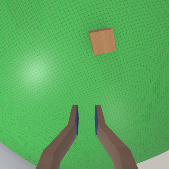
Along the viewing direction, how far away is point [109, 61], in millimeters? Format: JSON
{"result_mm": 269}
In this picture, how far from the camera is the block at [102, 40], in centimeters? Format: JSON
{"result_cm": 20.1}
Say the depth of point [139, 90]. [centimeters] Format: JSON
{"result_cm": 31.5}
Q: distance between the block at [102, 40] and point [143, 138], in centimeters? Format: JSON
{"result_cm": 49.7}
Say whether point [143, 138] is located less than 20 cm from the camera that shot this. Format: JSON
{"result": false}
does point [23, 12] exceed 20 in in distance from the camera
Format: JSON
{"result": false}
